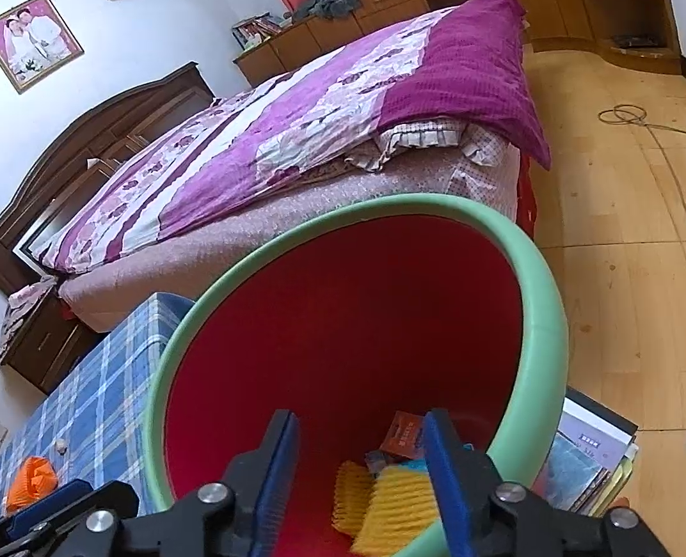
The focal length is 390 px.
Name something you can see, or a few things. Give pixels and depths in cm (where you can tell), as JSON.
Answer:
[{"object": "bin", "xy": [351, 324], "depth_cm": 31.6}, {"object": "yellow foam net", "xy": [390, 506]}, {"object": "orange net", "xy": [31, 481]}]

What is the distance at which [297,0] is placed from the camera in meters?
2.680

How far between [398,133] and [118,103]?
241.1cm

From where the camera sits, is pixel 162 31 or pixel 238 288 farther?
pixel 162 31

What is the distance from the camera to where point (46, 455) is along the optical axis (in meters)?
0.326

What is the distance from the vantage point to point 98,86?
2012 millimetres

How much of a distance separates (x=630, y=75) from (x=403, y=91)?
1.798m

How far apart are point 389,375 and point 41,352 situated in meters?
1.797

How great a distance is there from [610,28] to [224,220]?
7.692 feet

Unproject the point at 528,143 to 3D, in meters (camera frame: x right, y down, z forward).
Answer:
(0.254, -0.194, 0.481)

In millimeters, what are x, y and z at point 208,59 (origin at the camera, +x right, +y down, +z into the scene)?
(-1132, -1869, 2802)

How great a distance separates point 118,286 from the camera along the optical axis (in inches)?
43.94

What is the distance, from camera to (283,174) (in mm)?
696

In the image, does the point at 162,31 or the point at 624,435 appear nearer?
the point at 624,435

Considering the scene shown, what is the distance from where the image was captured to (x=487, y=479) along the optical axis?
0.249 ft

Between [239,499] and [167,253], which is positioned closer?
[239,499]

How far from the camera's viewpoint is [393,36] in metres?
1.362

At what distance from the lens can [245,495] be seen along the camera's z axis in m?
0.074
